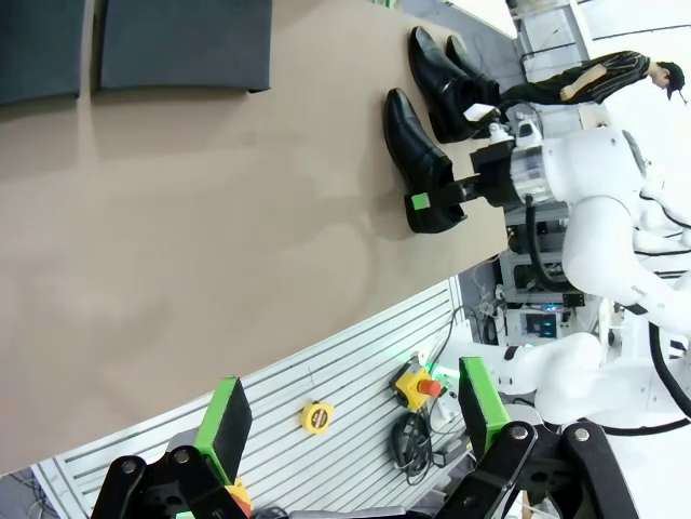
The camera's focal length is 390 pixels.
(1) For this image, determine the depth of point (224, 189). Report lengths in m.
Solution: approximately 0.482 m
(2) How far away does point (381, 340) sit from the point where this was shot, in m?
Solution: approximately 0.859 m
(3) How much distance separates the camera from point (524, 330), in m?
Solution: approximately 2.737 m
